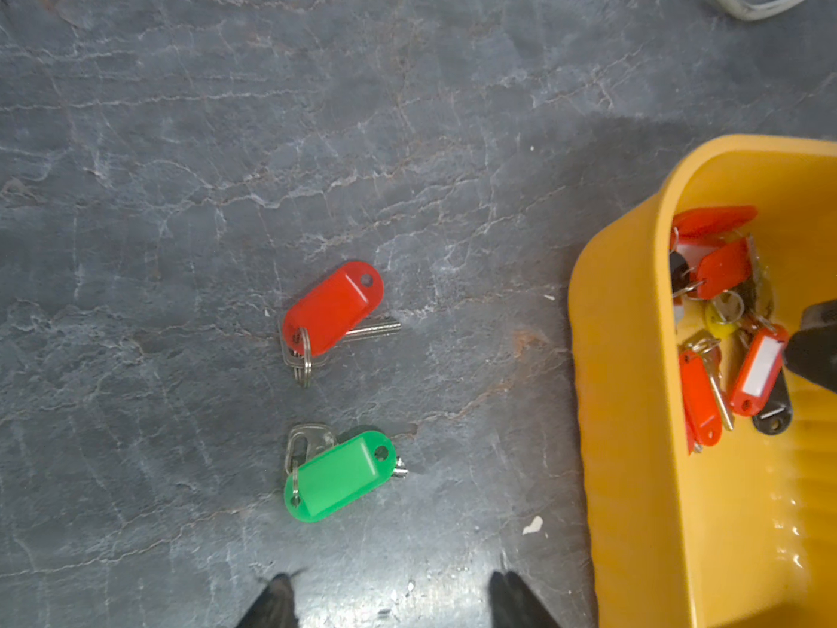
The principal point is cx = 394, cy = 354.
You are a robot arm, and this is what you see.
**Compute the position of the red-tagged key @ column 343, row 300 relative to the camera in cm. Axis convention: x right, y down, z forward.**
(-2.1, -2.5, 17.2)

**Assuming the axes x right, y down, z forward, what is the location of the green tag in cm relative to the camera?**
(-1.6, 4.1, 16.8)

